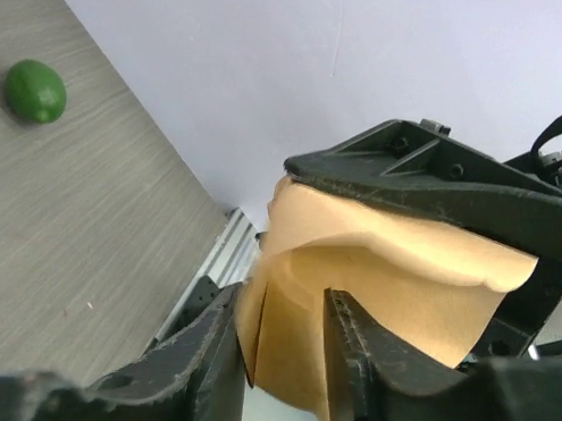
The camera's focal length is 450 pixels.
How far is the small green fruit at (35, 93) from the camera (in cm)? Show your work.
Physical size ≈ 7.8 cm
Opposite edges: (35, 60), (35, 123)
Size in the image = 123 − 60 = 63 px
Depth = focal length × physical size / size in the image = 450 × 7.8 / 63 = 55.7 cm
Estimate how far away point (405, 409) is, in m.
0.046
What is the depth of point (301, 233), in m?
0.143
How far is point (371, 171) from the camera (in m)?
0.175
